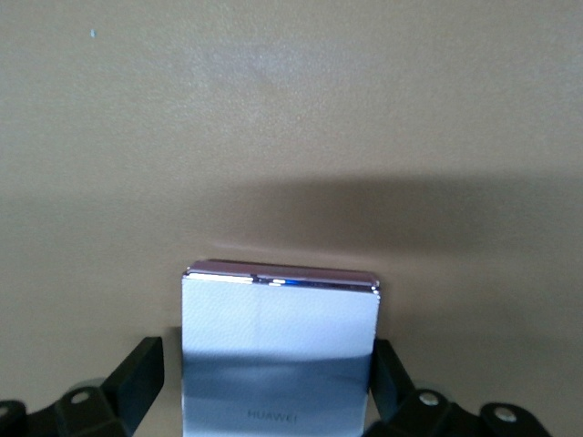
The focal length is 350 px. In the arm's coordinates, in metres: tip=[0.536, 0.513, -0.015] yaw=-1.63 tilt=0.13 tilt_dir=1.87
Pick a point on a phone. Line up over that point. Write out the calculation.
Phone: pixel (280, 354)
Going straight down, the gripper lands at: (270, 348)
Offset right in the image ≈ 0.009 m
Offset up in the image ≈ 0.015 m
Image right, in the arm's axes = (cos(yaw), sin(yaw)) = (cos(-1.63), sin(-1.63)) = (-0.059, -0.998)
Image up, in the arm's axes = (-sin(yaw), cos(yaw)) = (0.998, -0.059)
Move = offset right * image right + offset up * image up = 0.009 * (-0.059, -0.998) + 0.015 * (0.998, -0.059) = (0.014, -0.010) m
Goal = tip + move = (0.536, 0.513) + (0.014, -0.010) = (0.550, 0.503) m
Length of the move = sqrt(0.014^2 + (-0.010)^2) = 0.017 m
Lined up before the move (within 0.02 m)? 0.017 < 0.02, so yes
